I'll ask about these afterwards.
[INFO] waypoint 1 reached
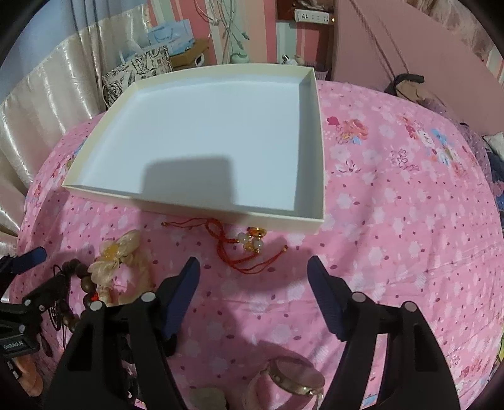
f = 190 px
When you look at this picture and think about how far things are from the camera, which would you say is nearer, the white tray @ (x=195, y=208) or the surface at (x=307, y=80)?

The white tray @ (x=195, y=208) is closer.

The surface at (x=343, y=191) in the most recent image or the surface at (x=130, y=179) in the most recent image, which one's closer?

That's the surface at (x=343, y=191) in the most recent image.

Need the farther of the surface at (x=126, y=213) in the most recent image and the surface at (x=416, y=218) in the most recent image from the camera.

That would be the surface at (x=126, y=213) in the most recent image.

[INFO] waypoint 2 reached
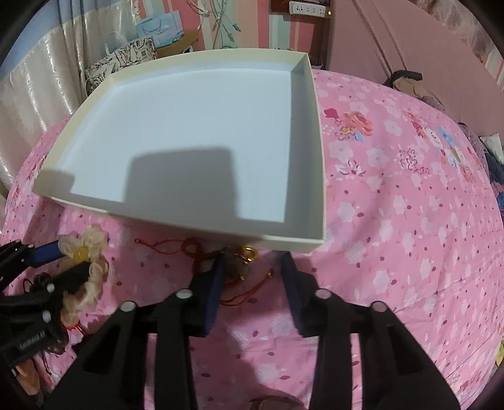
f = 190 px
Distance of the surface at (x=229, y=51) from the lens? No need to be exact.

About 20 cm.

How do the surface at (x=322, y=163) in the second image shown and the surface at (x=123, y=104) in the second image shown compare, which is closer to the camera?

The surface at (x=322, y=163) in the second image shown, it seems.

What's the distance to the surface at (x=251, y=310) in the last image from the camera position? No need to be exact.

It's about 11 cm away.

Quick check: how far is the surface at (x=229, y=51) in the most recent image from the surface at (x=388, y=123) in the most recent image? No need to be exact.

Around 22 cm.

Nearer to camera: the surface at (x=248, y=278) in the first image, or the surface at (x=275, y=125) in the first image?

Should be the surface at (x=248, y=278) in the first image.

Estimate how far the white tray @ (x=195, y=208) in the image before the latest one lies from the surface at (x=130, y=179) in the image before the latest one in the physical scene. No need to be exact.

Estimated: 12 cm.

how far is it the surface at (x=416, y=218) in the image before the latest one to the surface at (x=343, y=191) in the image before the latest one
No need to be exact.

Just about 9 cm.

